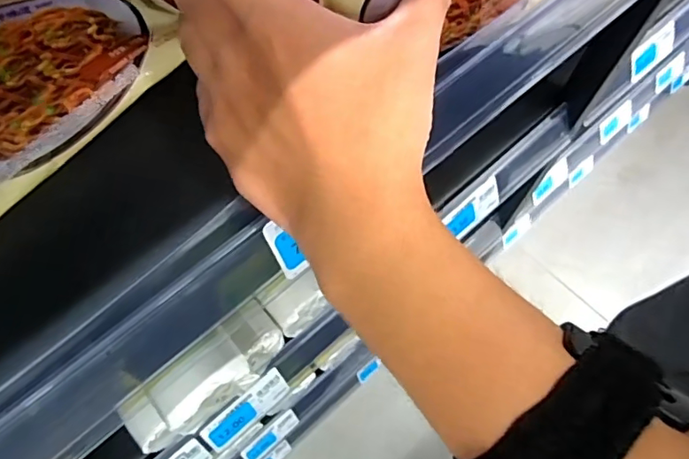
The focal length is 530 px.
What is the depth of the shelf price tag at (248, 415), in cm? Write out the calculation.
Endpoints: (206, 447), (284, 378)
Physical size ≈ 8.8 cm
Size in the image = √((284 − 206)² + (447 − 378)²) = 104 px
Depth = focal length × physical size ÷ size in the image = 530 × 8.8 ÷ 104 = 44.8 cm
